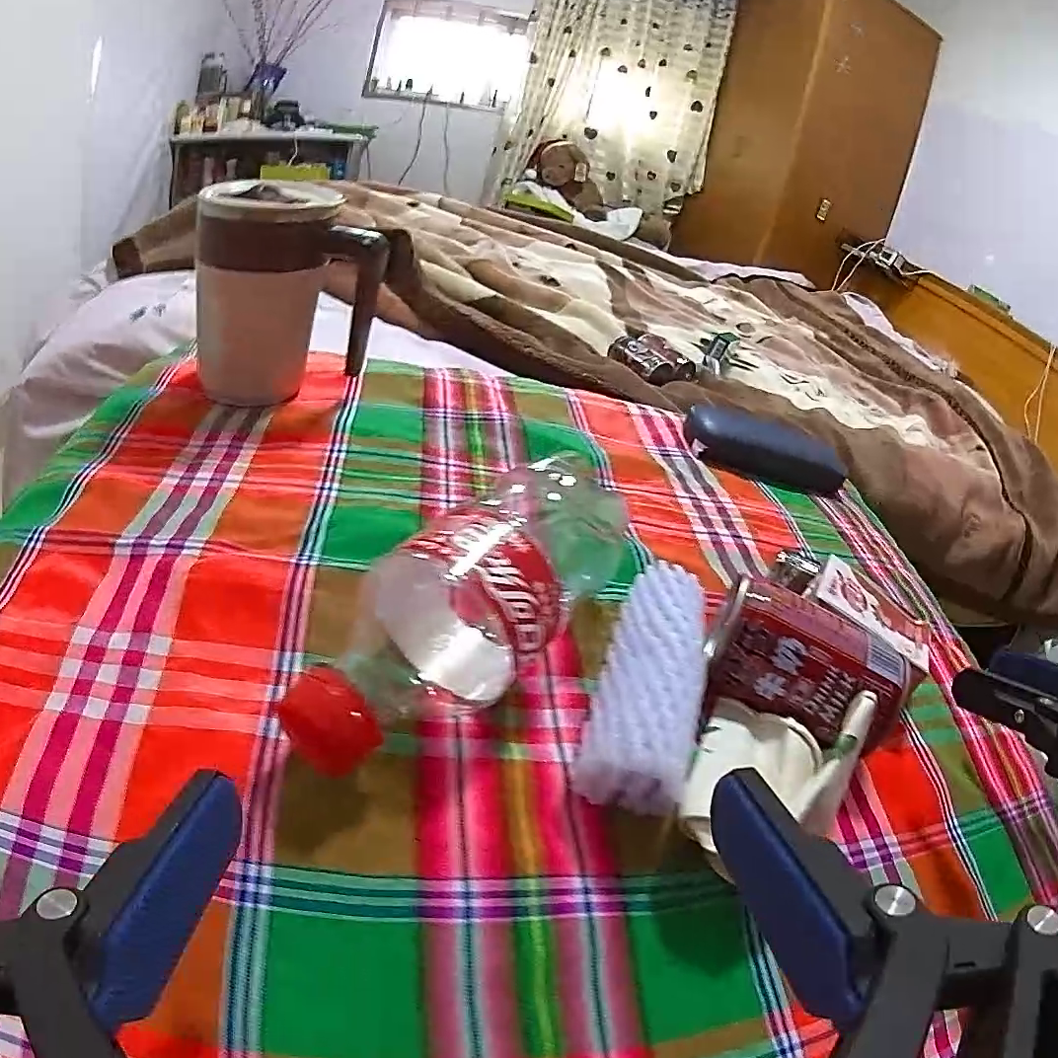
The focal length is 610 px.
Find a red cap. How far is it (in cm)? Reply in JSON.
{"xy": [326, 714], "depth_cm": 15.9}
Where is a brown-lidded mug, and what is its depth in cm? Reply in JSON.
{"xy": [265, 237], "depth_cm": 27.1}
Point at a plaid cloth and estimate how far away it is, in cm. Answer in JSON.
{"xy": [446, 972], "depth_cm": 14.3}
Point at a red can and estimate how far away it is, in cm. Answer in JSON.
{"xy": [786, 656], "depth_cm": 20.9}
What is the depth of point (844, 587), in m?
0.260
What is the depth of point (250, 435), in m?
0.319
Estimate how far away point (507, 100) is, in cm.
190.2
